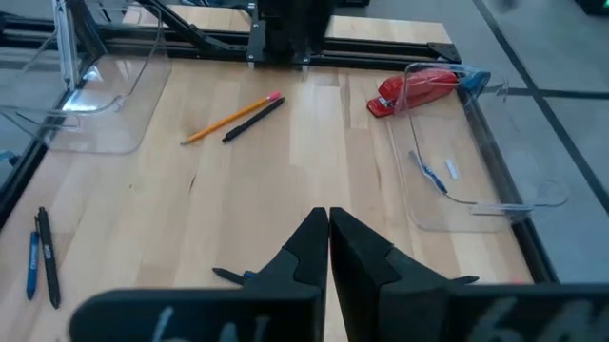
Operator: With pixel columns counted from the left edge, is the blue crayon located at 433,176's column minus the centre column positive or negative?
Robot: positive
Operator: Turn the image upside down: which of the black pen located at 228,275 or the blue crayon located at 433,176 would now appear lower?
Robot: the blue crayon
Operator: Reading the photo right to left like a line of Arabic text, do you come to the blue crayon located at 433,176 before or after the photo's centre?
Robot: before
